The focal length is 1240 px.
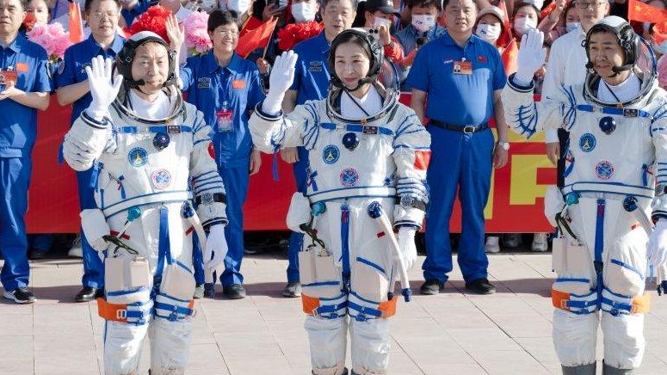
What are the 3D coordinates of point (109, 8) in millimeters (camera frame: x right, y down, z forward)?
(-1481, -1188, 8207)

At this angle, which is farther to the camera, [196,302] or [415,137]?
[196,302]

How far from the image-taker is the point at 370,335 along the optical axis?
5.46m

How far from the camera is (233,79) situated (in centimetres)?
843

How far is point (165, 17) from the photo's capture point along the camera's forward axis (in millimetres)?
8013

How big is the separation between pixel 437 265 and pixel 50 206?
10.0ft

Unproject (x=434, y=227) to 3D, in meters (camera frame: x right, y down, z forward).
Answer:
(0.72, 0.28, 8.80)

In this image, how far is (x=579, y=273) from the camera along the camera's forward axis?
221 inches

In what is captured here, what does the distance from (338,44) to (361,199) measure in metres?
0.71

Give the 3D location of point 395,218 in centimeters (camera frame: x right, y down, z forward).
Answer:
(28, 14, 551)

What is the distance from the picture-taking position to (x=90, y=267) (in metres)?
8.31

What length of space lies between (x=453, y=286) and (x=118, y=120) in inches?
160

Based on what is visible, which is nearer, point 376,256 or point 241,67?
point 376,256

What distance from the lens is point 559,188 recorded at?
19.9 ft

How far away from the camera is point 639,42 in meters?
5.66

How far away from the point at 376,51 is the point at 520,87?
669 mm

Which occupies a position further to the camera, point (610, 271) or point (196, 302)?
point (196, 302)

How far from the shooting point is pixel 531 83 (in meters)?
5.61

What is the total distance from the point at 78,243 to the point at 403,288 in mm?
4715

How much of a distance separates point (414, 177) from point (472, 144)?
3093 millimetres

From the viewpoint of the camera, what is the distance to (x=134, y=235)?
5.37 metres
